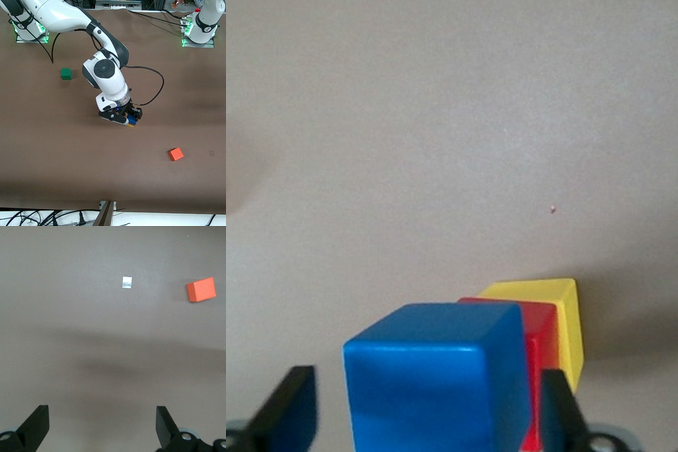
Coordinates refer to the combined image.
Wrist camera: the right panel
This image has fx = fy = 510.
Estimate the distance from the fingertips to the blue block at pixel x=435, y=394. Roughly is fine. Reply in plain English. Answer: The separation between the fingertips and the blue block at pixel x=435, y=394 measures 11 millimeters.
